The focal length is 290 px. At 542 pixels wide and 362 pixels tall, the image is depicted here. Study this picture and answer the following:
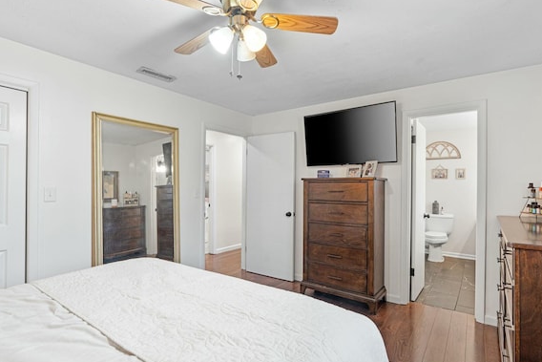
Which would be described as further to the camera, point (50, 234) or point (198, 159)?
point (198, 159)

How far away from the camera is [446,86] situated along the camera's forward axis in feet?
9.24

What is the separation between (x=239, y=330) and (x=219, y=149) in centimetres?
439

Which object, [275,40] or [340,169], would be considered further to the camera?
[340,169]

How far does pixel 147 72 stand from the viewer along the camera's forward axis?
8.70 ft

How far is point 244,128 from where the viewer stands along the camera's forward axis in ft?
13.7

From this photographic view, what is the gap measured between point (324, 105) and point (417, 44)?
1.54 m

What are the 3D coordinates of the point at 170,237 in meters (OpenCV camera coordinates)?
(-1.09, 0.61, 3.14)

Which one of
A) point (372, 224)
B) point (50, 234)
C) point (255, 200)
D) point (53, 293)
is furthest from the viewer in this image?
point (255, 200)

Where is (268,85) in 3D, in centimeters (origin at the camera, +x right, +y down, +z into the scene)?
(-2, -99, 299)

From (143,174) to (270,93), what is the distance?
5.27 ft

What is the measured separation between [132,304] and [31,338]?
36cm

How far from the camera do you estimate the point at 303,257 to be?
3.23 m

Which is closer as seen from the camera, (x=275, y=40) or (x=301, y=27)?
(x=301, y=27)

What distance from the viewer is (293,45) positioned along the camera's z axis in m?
2.12

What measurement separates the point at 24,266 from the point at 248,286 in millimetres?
1845

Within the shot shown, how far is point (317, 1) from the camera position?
1.62 m

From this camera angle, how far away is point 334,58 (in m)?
2.34

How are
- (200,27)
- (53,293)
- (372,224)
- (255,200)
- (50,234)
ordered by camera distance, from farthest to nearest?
(255,200)
(372,224)
(50,234)
(200,27)
(53,293)

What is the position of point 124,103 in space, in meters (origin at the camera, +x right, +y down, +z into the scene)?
(-1.41, -0.74, 2.79)

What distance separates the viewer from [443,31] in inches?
75.3

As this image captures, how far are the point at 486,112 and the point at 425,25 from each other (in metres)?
1.32

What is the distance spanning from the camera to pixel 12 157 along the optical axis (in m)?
2.14
